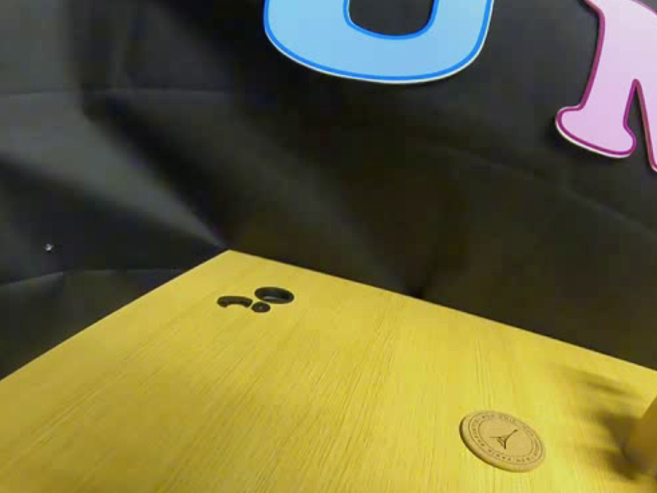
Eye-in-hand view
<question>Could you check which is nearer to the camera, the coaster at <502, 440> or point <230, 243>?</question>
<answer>the coaster at <502, 440></answer>
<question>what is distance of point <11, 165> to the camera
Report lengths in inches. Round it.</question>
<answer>20 in</answer>
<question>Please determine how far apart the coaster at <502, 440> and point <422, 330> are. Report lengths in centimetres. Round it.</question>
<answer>22 cm</answer>
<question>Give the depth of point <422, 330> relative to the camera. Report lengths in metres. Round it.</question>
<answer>0.54 m</answer>
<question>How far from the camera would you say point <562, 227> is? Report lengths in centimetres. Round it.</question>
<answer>53 cm</answer>
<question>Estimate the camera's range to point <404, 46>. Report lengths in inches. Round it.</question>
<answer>19 in</answer>
